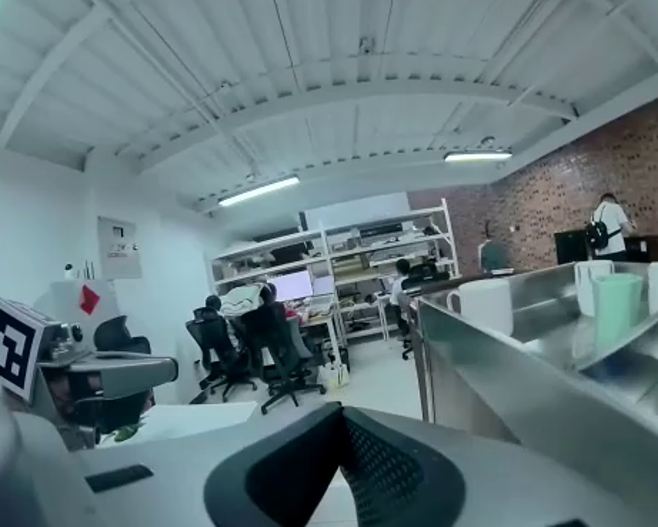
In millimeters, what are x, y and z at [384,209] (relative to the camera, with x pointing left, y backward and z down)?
(-1375, -5333, -1382)

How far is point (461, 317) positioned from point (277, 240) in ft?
10.509

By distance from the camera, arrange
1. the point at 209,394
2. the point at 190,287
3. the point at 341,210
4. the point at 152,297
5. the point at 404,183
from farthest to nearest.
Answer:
1. the point at 341,210
2. the point at 404,183
3. the point at 190,287
4. the point at 209,394
5. the point at 152,297

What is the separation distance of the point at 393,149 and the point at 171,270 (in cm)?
354.4

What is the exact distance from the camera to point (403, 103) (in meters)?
2.140

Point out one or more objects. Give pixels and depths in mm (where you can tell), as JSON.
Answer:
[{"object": "green mug", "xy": [617, 312]}, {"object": "cup", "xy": [487, 306], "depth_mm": 295}]

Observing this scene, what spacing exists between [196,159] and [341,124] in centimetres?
178.7

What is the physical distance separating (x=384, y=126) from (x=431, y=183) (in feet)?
5.239

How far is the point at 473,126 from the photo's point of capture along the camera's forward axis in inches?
100.68

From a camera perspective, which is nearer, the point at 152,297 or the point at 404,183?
the point at 152,297

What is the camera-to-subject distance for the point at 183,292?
99.60 inches

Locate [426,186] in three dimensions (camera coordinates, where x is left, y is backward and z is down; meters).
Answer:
(-1.722, -3.674, -1.435)

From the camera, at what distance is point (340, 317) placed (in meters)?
3.052

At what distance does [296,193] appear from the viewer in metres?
3.803

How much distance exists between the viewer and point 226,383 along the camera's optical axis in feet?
7.731

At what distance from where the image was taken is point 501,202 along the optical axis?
11.904 feet

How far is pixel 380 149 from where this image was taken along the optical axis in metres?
3.117

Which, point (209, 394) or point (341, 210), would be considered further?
point (341, 210)
